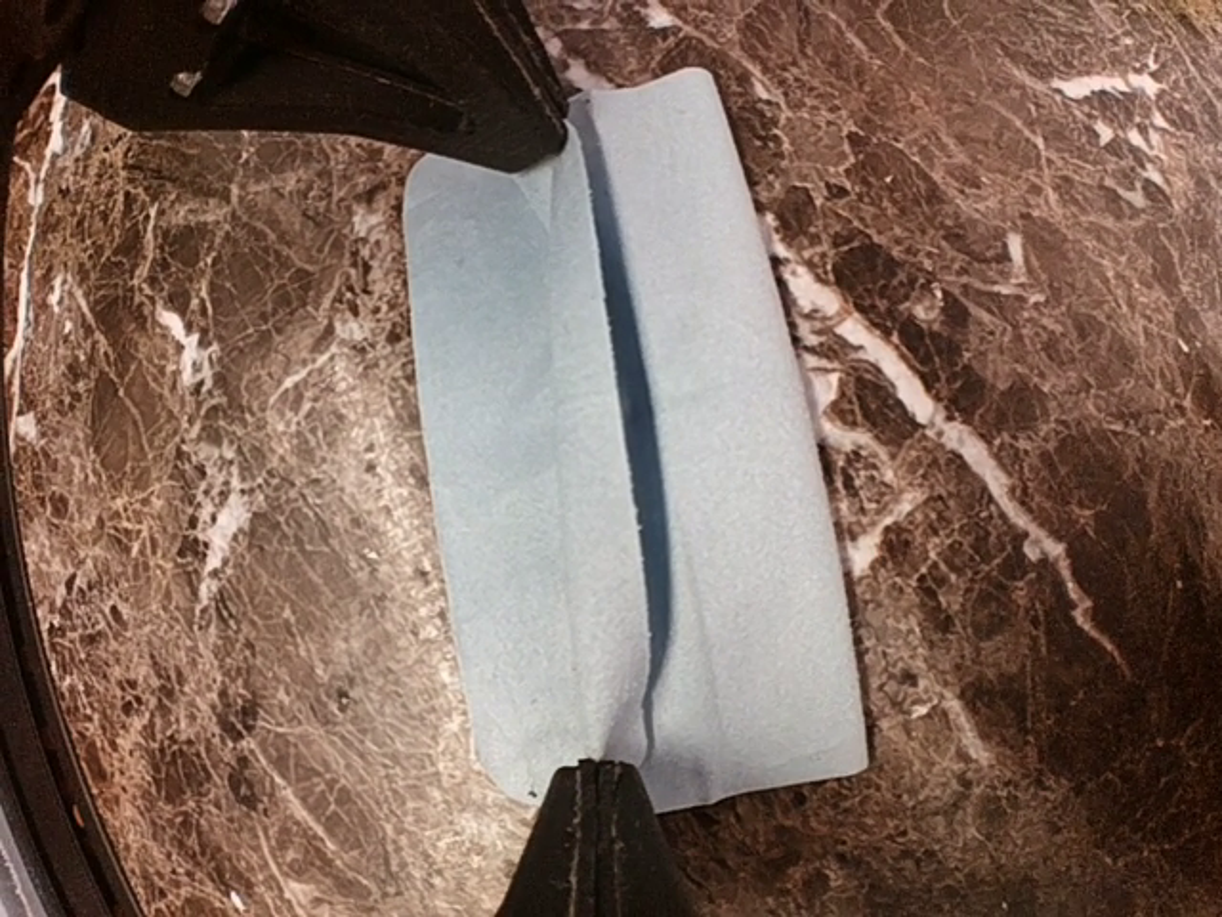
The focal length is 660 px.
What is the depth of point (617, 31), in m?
0.128
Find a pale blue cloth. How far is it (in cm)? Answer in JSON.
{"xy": [652, 616], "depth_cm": 10.7}
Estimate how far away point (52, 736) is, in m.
0.130
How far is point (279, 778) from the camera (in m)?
0.118
